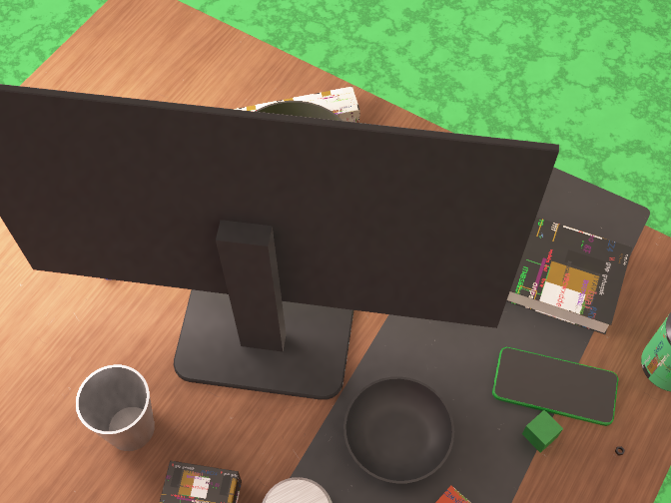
The camera sees the surface at column 346, row 412 at a depth of 43.1 inches.
The phone at column 556, row 386 and the surface at column 213, row 295 are 18.1 inches apart.
Relative to the camera, the bowl at column 398, row 429 sits at a depth of 43.9 inches.
From where the picture was taken, the phone at column 556, row 386 is about 44.7 inches away.
The surface at column 304, row 297 and the bowl at column 398, row 429 sit about 8.0 inches from each other.
The camera sees the book at column 570, row 275 at a depth of 46.8 inches.
